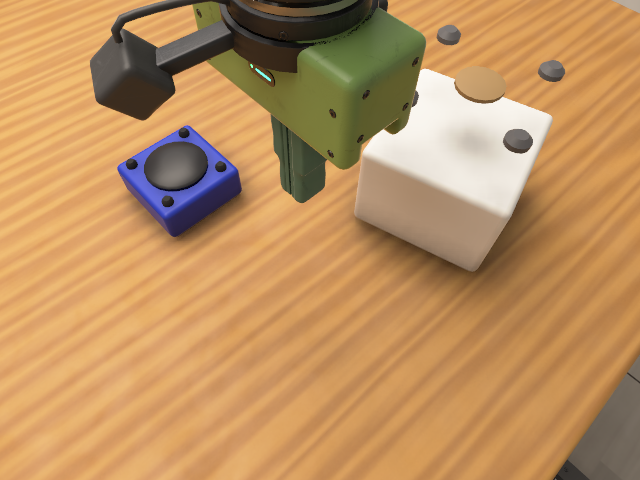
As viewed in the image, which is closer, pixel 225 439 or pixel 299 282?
pixel 225 439

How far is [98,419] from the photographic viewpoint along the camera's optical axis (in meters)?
0.34

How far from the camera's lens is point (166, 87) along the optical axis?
19.2 cm

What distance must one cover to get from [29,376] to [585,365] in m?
0.43

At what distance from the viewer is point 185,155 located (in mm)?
418

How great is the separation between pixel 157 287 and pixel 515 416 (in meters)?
0.30

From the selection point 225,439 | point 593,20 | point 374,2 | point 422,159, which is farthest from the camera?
point 593,20

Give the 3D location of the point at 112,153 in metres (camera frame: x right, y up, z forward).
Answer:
(-0.208, 0.087, 0.474)

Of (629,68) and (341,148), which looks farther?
(629,68)

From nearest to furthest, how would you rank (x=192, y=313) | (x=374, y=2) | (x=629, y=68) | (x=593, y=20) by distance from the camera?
1. (x=374, y=2)
2. (x=192, y=313)
3. (x=629, y=68)
4. (x=593, y=20)

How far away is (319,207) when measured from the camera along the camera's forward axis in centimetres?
44.3

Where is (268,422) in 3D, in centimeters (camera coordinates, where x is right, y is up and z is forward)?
(-3.7, -13.2, 34.1)

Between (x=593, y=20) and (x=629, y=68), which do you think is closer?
(x=629, y=68)

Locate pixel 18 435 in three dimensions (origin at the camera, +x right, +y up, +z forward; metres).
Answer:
(-0.213, -0.138, 0.334)

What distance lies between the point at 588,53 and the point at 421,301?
408mm

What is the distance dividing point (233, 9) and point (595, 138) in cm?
44.7

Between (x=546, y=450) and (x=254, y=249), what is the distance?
0.897 feet

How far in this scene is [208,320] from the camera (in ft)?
1.25

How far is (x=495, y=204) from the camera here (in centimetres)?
33.7

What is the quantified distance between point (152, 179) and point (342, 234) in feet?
0.57

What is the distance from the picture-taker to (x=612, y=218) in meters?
0.44

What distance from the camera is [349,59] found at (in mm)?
184

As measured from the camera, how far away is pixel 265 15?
0.599 ft
